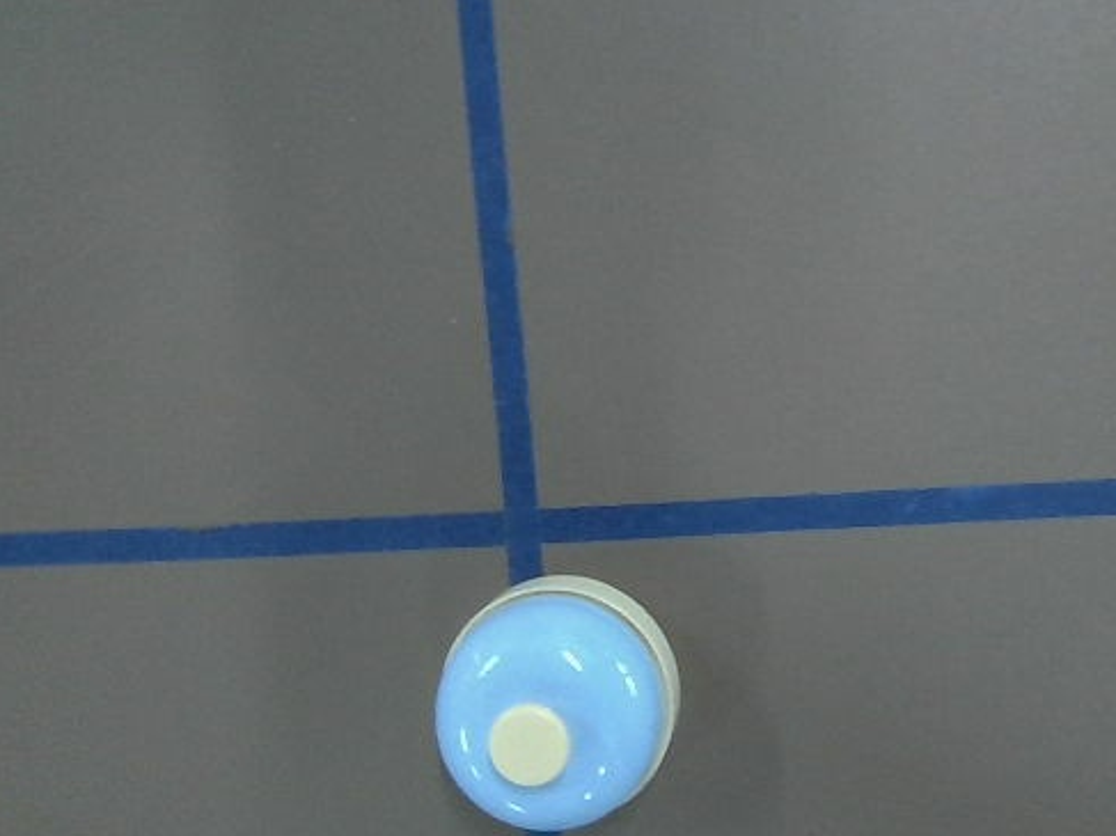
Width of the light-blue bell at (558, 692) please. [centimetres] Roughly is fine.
Just about 6cm.
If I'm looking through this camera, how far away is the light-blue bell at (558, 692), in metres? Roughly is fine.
0.26m, roughly.
